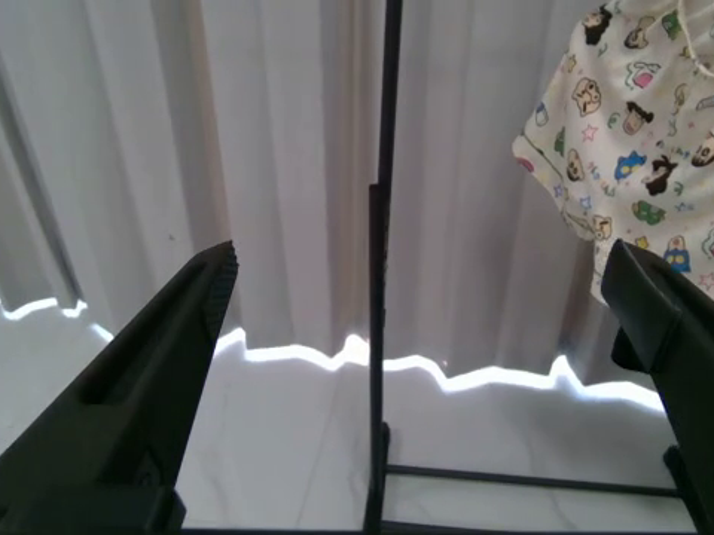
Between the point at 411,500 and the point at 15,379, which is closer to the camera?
the point at 411,500

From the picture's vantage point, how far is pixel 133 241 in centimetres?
128.6

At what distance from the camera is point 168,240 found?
1274mm

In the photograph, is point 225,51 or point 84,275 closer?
point 225,51

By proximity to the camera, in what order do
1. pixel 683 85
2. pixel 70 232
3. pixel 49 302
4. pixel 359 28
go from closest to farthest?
pixel 683 85 → pixel 359 28 → pixel 70 232 → pixel 49 302

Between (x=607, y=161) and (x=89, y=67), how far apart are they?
105.9 cm

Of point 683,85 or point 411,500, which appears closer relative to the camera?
point 683,85

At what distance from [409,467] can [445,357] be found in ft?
1.10

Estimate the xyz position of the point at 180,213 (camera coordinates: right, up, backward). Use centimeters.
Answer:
(-43.9, 13.5, -123.4)

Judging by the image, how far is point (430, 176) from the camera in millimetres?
1137

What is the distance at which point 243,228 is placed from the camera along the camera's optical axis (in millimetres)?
1251

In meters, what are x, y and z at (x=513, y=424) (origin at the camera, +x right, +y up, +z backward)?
(0.414, -0.416, -1.257)

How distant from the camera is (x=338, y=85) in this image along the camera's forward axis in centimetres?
106.3

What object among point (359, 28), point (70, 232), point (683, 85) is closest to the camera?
point (683, 85)

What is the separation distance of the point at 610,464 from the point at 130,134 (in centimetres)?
139.3

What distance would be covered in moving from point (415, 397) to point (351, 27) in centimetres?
93.4

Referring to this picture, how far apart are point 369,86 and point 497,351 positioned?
0.79m

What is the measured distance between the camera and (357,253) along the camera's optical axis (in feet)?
4.21

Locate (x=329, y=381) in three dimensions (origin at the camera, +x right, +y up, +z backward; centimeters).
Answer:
(-7.7, -32.3, -137.6)

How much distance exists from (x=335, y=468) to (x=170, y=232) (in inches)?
28.27

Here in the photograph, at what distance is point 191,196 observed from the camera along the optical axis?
1216mm

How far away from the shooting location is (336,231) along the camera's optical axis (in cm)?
123.7

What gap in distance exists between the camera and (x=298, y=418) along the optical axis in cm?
127.6
